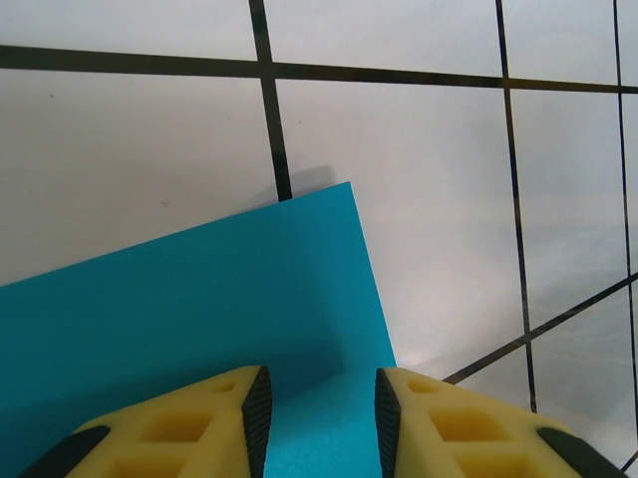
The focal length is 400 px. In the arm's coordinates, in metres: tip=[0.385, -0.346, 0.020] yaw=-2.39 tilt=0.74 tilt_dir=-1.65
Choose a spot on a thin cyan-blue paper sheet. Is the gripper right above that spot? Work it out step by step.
Thin cyan-blue paper sheet: pixel (269, 286)
Where the gripper would land: (301, 373)
Gap right in the image ≈ -0.010 m
Gap up in the image ≈ 0.023 m
Image right, in the arm's axes = (cos(yaw), sin(yaw)) = (cos(-2.39), sin(-2.39)) = (-0.731, -0.683)
Image up, in the arm's axes = (-sin(yaw), cos(yaw)) = (0.683, -0.731)
Move = gap right * image right + gap up * image up = -0.010 * (-0.731, -0.683) + 0.023 * (0.683, -0.731) = (0.023, -0.010) m
Goal = tip + move = (0.385, -0.346) + (0.023, -0.010) = (0.408, -0.356) m
Length of the move = sqrt(0.023^2 + (-0.010)^2) = 0.025 m
Lined up (within 0.02 m)? 0.025 >= 0.02, so no
